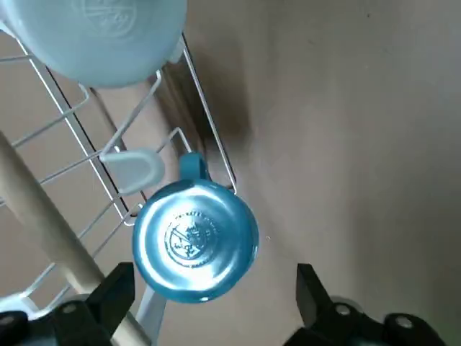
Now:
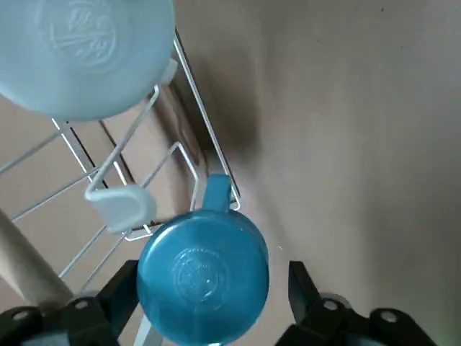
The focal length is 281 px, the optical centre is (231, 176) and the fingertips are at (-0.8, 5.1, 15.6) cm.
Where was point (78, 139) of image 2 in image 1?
[80, 125]
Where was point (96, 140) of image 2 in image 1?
[99, 124]
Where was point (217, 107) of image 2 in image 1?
[214, 96]
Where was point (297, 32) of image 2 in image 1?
[289, 30]
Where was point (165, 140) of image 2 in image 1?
[165, 126]
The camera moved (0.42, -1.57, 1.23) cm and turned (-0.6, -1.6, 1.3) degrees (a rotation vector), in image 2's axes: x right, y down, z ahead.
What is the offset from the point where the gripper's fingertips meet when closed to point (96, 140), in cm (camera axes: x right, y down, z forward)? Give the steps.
Match in image 1: (99, 124)
Lens distortion: small, but there's too little parallax to triangulate reliably
Depth by eye ≈ 26.5 cm
Right of the camera ≈ -12.9 cm
Down from the camera ≈ -3.4 cm
From the fingertips = (right, down, depth) − fingertips = (-12.9, -3.4, 26.5) − (-0.8, 5.1, 15.6) = (-12.1, -8.5, 10.9) cm
Between the fingers? no
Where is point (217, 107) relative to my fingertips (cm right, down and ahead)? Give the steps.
Match in image 1: (214, 96)
Lens distortion: small
With the camera's turn undone = (214, 96) rotated by (0.6, 1.6, -1.3) degrees = (220, 93)
Shift in y = 93 − 107 = -14 px
Pixels from centre = 93 − 176 = -83 px
Depth = (focal length × move down − pixels from centre × move ahead) / shift = (281 × (-1.57) − (-83) × 1.23) / (-14) = (-441.17 − (-102.09)) / (-14) = -339.08 / (-14) = 24.2 cm
Right of the camera ≈ -1.3 cm
Down from the camera ≈ -6.1 cm
From the fingertips = (right, down, depth) − fingertips = (-1.3, -6.1, 24.2) − (-0.8, 5.1, 15.6) = (-0.5, -11.2, 8.6) cm
Between the fingers? no
